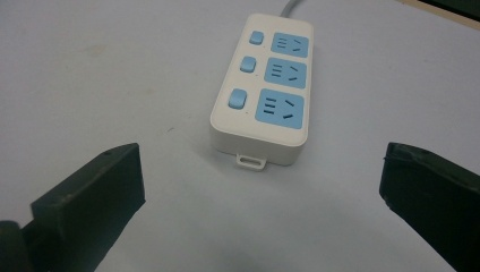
Depth reading at the white power strip @ [258, 117] (cm)?

about 17.9 cm

Ignore everything else; how wide is the white power strip @ [258, 117] (cm)?

about 7.0 cm

